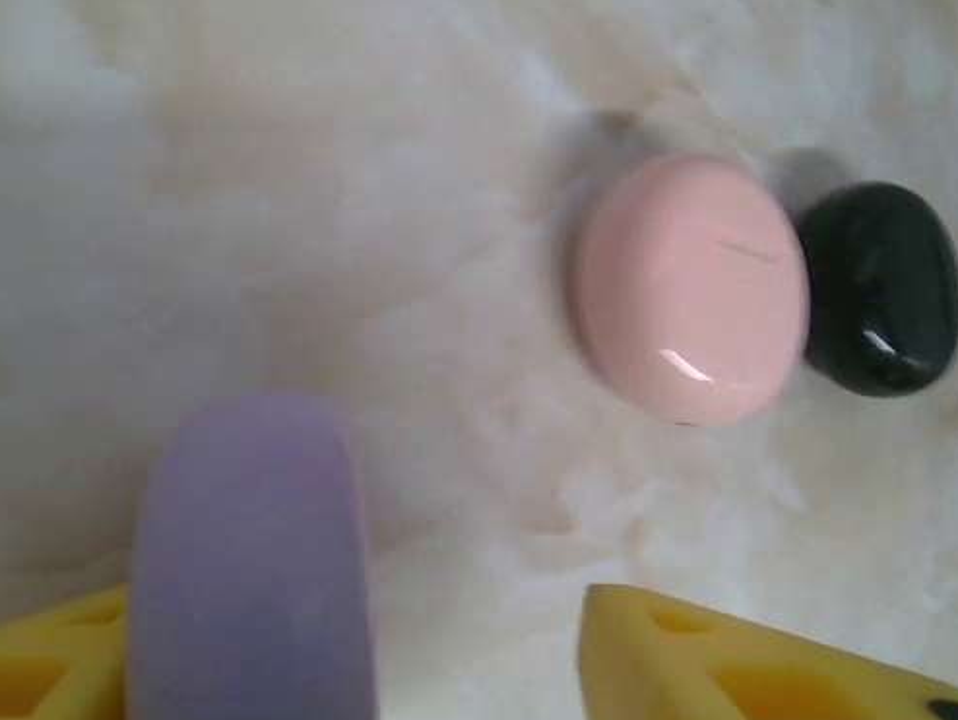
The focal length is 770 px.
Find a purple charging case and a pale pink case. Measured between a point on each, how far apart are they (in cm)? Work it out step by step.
Purple charging case: pixel (251, 643), depth ≈ 5.6 cm
Pale pink case: pixel (691, 290), depth ≈ 12.6 cm
Difference in the image plane ≈ 6.8 cm
Depth difference = 12.6 − 5.6 = 7.0 cm
Total distance = √(difference in the image plane² + depth difference²) = √(6.8² + 7.0²) = 9.8 cm
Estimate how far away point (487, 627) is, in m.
0.120
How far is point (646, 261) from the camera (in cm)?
12.4
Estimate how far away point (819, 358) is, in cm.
16.8
